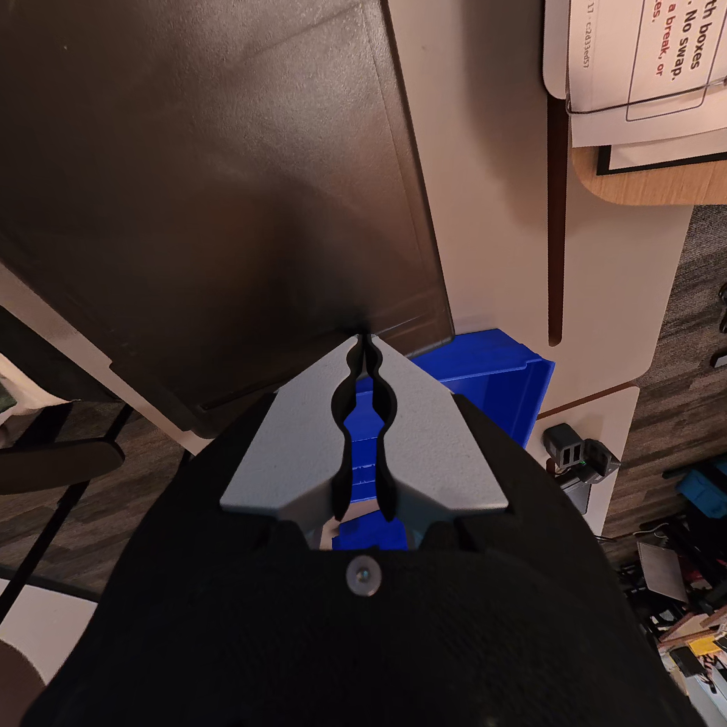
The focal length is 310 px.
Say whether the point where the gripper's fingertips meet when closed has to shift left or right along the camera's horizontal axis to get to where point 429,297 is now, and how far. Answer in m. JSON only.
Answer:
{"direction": "right", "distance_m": 0.032}

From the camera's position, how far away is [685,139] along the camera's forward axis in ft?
0.613

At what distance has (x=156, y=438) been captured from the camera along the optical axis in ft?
4.715

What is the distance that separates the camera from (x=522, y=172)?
31.9cm

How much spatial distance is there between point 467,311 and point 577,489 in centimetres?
66.2

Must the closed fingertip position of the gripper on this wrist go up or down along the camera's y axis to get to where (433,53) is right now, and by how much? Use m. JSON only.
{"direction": "up", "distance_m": 0.245}

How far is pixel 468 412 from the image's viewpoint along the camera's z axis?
88 millimetres

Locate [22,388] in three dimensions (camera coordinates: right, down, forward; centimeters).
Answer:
(-48.2, 3.6, 43.1)

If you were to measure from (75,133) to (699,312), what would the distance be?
7.125 feet

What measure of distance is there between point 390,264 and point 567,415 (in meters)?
0.603

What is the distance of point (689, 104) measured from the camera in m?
0.174

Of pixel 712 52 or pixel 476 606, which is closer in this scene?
pixel 476 606

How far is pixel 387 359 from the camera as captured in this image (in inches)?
4.39

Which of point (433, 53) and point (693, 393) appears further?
point (693, 393)

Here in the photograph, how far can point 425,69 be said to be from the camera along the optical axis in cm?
26.0

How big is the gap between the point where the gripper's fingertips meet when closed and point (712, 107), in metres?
0.234

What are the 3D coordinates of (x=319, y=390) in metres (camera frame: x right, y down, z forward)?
(-0.014, 0.009, 0.096)

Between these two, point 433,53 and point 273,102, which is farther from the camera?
point 433,53

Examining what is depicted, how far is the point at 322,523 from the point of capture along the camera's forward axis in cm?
7.5

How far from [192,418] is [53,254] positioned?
0.092 m

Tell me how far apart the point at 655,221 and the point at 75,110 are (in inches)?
20.98

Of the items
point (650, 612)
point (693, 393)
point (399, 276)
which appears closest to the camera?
point (399, 276)

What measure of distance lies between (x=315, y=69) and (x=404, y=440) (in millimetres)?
116

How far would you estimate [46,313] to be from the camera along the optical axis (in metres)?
0.329

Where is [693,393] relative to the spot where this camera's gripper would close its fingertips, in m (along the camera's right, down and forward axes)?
(1.987, 0.196, 1.686)

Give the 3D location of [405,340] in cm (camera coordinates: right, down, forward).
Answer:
(2.2, -1.2, 16.2)

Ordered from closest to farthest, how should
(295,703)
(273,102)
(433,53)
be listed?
(295,703) < (273,102) < (433,53)
